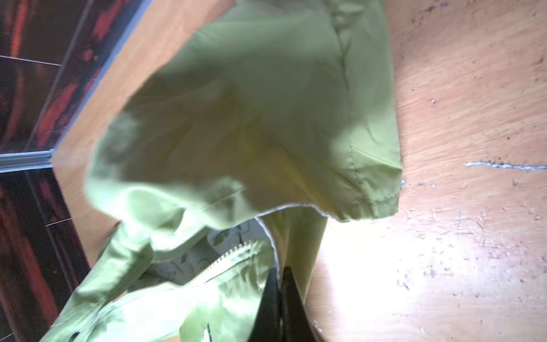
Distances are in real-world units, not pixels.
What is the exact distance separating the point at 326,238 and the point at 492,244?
13.5cm

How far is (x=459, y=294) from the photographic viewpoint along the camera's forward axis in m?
0.169

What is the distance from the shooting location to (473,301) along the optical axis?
165mm

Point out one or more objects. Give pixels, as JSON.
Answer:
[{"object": "zipper teeth", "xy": [225, 256]}]

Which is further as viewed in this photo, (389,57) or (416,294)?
(416,294)

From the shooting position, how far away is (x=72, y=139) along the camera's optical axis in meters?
0.486

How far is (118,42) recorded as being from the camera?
13.03 inches

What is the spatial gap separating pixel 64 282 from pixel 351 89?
3.063 feet

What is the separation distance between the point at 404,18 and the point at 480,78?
7.0 centimetres

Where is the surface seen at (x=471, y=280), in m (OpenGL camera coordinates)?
(0.165, -0.090, -0.163)

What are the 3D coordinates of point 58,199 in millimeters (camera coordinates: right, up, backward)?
(-736, -95, -635)

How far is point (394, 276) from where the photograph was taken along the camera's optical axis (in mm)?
191

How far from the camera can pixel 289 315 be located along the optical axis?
6.4 cm

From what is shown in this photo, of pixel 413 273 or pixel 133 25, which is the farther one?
pixel 133 25

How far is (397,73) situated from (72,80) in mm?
587

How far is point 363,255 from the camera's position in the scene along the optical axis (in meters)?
0.201

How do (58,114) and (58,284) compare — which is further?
(58,284)

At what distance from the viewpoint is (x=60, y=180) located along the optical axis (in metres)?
0.578
